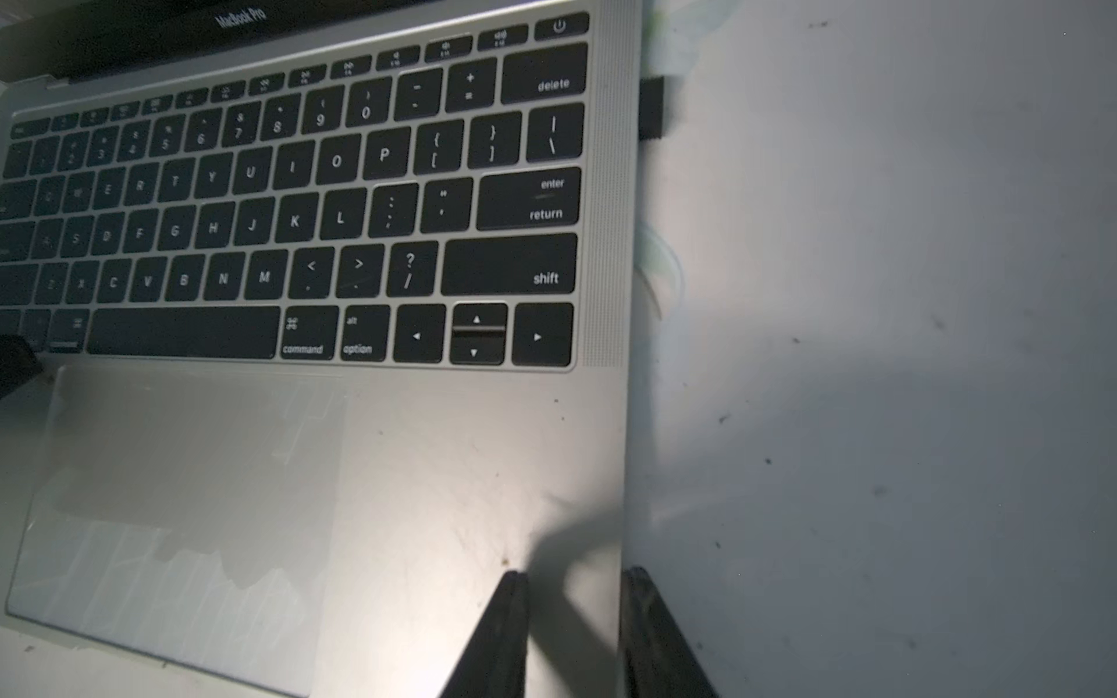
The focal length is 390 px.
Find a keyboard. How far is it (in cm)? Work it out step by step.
Location: (335, 209)
Edge pixels: (288, 361), (296, 64)
Apparent size = sqrt((296 - 288)**2 + (361 - 64)**2) = 297 px
Physical size ~ 10.8 cm
Distance from the camera = focal length * physical size / apparent size = 390 * 10.8 / 297 = 14.2 cm
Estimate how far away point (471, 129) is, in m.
0.127
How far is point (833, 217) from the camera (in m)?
0.104
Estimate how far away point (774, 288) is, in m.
0.107
